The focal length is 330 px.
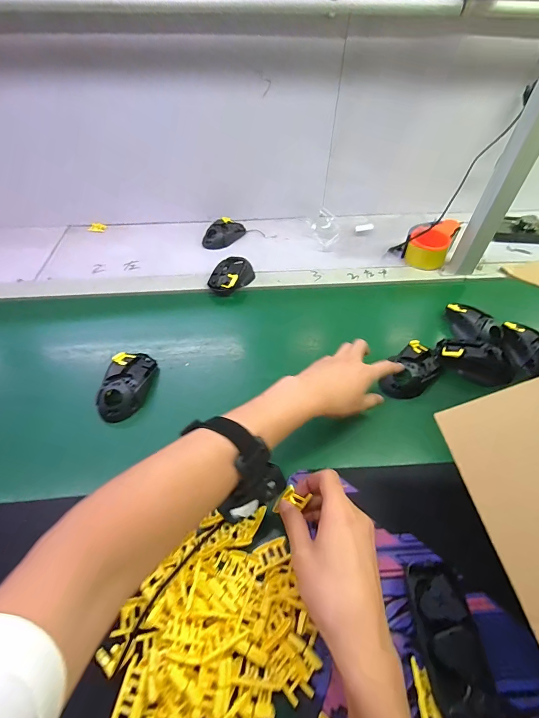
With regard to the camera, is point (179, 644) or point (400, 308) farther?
point (400, 308)

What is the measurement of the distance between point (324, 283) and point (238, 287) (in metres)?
0.179

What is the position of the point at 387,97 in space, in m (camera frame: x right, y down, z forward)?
(0.239, -0.530, 0.676)

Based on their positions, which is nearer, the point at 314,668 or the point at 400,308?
the point at 314,668

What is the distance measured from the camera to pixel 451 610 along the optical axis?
12.17 inches

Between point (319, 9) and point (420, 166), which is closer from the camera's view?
point (319, 9)

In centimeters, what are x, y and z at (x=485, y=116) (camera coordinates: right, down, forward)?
(40.2, -45.1, 62.1)

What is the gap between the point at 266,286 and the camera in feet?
2.260

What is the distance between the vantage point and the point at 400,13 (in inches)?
22.98

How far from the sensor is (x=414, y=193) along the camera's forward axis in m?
0.749

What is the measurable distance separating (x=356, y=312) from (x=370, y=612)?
23.52 inches

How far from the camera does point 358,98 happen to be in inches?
27.15

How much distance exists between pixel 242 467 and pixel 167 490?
0.068 meters

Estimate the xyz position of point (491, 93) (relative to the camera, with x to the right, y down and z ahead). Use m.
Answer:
(0.398, -0.477, 0.598)

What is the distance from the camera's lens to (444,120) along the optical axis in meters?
0.657

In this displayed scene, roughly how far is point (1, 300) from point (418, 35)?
91.8 cm

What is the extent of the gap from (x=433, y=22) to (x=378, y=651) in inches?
35.13

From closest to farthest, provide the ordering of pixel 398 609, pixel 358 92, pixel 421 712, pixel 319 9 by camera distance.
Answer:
pixel 421 712 → pixel 398 609 → pixel 319 9 → pixel 358 92

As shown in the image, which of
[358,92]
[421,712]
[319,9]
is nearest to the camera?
[421,712]

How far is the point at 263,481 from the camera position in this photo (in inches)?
12.82

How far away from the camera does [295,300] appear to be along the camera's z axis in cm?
73.4

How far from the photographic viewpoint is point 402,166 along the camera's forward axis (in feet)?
2.417

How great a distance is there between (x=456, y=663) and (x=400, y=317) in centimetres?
59.1
